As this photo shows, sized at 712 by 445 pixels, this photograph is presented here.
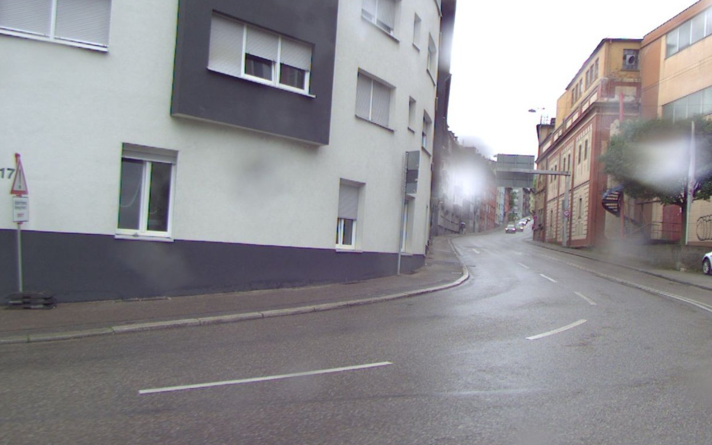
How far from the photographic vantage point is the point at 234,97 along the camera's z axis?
46.5ft

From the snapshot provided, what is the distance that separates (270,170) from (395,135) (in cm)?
579

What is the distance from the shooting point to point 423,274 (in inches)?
743

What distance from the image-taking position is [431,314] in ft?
36.7

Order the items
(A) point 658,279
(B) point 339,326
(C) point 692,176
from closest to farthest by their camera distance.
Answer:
(B) point 339,326 → (A) point 658,279 → (C) point 692,176

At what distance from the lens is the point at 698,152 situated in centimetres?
2936

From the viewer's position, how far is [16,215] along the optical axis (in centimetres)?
1168

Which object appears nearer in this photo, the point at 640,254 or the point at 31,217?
the point at 31,217

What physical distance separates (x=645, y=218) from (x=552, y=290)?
3295 centimetres

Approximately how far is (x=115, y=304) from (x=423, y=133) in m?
15.1

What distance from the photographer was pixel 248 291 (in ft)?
45.6

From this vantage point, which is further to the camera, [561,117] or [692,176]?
[561,117]

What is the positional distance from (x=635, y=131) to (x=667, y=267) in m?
7.93

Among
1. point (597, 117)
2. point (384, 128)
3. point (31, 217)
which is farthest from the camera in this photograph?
point (597, 117)

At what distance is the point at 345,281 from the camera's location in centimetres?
1596

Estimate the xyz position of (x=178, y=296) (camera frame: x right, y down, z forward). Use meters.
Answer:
(-3.92, 1.57, 12.96)

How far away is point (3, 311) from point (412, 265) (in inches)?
538

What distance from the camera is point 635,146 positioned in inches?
1210

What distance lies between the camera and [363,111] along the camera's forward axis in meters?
18.2

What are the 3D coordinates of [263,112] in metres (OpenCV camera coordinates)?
(-2.28, -2.62, 14.66)

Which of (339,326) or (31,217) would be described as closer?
(31,217)

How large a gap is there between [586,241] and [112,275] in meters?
41.1

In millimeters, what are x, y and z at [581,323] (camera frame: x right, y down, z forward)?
(3968, 1700, 10131)
